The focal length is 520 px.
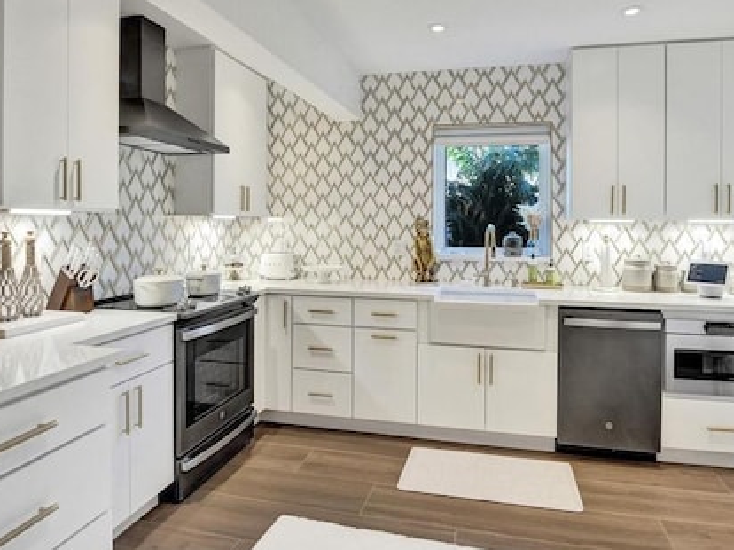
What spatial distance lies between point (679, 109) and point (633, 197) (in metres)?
0.63

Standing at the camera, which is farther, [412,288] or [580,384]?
[412,288]

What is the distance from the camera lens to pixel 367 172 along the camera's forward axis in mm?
4064

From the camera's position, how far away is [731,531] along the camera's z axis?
236cm

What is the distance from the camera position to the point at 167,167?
135 inches

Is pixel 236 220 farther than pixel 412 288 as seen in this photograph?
Yes

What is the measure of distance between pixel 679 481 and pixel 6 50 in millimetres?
3609

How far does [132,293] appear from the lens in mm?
3152

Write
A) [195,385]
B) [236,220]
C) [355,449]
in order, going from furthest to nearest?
[236,220], [355,449], [195,385]

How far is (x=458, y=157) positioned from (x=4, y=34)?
2987mm

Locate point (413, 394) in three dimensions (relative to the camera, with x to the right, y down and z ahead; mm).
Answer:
(310, 745, 3387)

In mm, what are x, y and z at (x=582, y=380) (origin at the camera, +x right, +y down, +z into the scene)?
(1282, 613, 3084)

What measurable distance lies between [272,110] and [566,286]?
268cm

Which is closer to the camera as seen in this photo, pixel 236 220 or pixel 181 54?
pixel 181 54

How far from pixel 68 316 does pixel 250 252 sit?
6.75 feet

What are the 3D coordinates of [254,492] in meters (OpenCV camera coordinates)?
(-0.55, 1.07, 2.77)

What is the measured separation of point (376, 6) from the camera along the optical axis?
2735mm

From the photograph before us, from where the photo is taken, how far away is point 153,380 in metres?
2.47

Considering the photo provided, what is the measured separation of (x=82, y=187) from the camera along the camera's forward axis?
7.14 ft

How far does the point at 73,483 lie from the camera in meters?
1.69

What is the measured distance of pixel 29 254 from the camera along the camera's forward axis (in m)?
2.34

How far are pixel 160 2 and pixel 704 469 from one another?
3.67 m

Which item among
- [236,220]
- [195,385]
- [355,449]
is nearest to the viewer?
[195,385]
